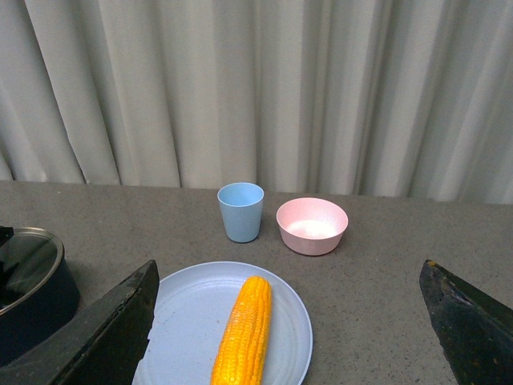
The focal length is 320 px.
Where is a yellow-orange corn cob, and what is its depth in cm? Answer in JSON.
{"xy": [243, 348], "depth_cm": 32.3}
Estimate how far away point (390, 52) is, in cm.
57.7
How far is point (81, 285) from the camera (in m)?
0.474
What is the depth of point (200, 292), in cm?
44.6
